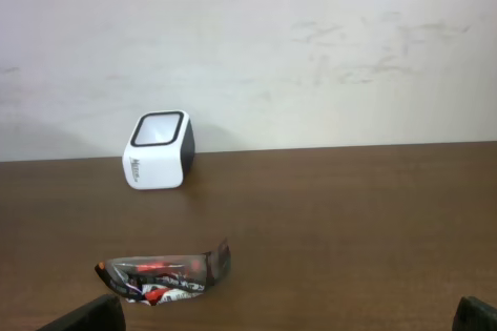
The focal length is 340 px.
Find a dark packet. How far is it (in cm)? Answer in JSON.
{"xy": [156, 280], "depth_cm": 31.9}
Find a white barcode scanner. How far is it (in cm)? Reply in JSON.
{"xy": [158, 158], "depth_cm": 50.3}
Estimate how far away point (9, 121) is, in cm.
65.0
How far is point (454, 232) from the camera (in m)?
0.384
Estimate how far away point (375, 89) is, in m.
0.567
